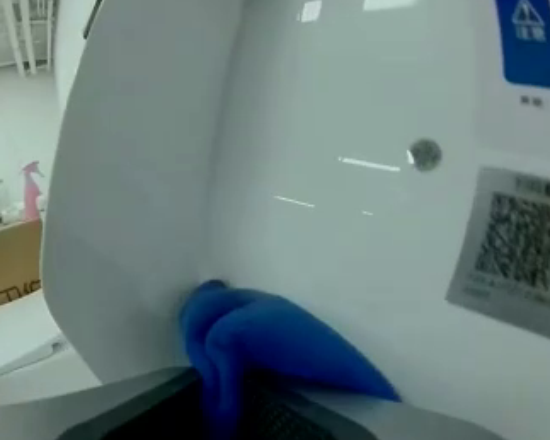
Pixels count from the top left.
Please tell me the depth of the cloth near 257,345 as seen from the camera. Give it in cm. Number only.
9.8
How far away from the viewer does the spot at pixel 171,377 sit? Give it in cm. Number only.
8.2
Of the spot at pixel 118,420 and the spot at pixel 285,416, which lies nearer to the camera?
spot at pixel 118,420
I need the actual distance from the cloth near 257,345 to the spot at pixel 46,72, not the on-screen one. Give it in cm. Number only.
482.0
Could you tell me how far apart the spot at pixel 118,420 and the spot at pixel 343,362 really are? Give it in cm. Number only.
8.9
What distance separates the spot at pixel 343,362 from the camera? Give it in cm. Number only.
10.1
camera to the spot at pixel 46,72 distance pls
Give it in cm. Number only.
270.1
